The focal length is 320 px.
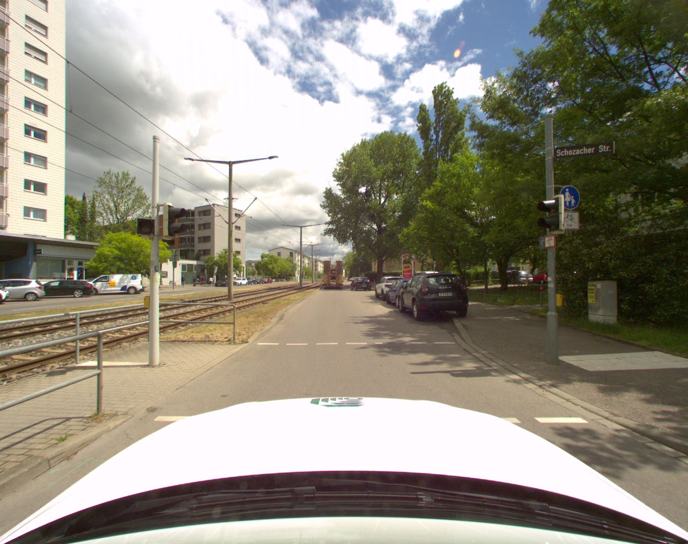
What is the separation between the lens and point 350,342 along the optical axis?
7631mm

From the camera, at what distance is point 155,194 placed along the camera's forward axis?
5.57 metres

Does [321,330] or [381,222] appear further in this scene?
[381,222]

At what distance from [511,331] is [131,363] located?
27.8 ft

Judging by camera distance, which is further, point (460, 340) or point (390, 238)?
point (390, 238)

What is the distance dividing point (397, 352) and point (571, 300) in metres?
5.71

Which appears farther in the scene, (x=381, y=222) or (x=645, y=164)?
(x=381, y=222)

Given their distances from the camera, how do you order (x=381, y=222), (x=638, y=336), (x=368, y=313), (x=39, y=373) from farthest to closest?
(x=381, y=222), (x=368, y=313), (x=638, y=336), (x=39, y=373)

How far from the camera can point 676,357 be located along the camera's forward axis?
5.51 metres

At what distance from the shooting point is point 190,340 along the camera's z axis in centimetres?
751

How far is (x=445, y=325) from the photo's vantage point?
33.6ft

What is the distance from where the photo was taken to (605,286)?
8214mm

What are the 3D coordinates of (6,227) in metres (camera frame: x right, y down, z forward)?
(-32.33, -4.24, 29.68)

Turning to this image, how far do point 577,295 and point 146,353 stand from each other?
1080 centimetres

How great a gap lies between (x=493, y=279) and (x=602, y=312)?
26.0 meters

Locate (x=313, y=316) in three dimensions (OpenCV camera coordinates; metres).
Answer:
(-1.20, 1.75, 12.67)

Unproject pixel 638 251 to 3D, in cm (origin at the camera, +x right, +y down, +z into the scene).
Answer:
(740, -50, 840)

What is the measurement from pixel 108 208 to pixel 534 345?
6133 centimetres

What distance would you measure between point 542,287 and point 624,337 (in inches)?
270

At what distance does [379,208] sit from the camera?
41530 mm

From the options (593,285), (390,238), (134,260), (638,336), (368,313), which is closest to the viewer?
(638,336)

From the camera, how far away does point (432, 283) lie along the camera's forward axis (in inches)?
439

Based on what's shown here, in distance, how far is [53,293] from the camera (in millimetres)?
25032
